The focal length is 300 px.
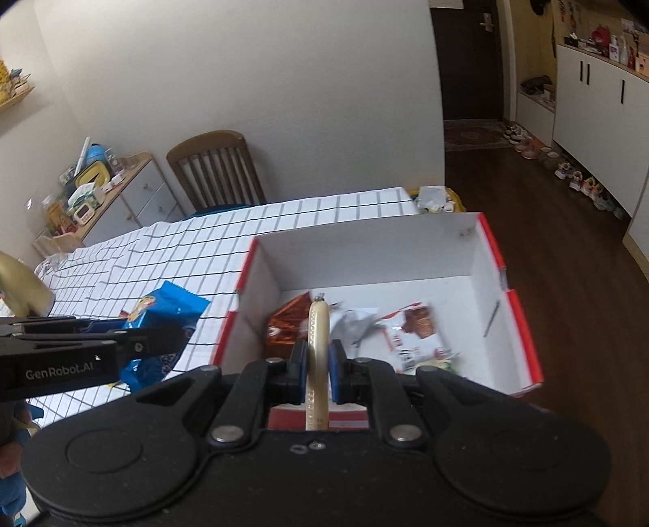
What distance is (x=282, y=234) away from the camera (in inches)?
14.16

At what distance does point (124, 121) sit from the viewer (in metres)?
1.033

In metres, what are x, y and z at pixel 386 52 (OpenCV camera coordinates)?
(0.245, -0.807, 0.846)

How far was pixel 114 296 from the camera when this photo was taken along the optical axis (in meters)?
0.546

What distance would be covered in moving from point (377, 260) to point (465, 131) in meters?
2.535

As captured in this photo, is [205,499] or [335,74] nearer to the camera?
[205,499]

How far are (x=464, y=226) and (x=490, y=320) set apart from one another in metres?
0.112

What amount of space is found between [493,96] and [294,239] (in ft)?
9.505

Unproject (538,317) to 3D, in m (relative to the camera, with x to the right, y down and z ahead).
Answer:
(0.928, 0.172, 1.021)

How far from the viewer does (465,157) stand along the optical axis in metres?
1.959

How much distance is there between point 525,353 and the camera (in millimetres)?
192

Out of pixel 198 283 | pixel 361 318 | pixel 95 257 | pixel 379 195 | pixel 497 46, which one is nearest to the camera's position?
pixel 361 318

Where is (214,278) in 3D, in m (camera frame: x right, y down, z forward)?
(-0.179, 0.003, 0.499)

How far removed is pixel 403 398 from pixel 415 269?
32.6cm

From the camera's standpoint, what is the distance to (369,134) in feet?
3.632

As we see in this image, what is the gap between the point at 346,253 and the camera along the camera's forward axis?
1.225 feet

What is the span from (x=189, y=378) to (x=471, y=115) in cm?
305.7

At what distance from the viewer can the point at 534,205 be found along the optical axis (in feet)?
4.799

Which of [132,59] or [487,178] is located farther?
[487,178]

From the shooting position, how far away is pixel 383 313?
14.63 inches

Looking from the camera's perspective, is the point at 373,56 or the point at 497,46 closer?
the point at 373,56

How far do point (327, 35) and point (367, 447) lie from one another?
1169mm

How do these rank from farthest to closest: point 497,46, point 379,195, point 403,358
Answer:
point 497,46 → point 379,195 → point 403,358
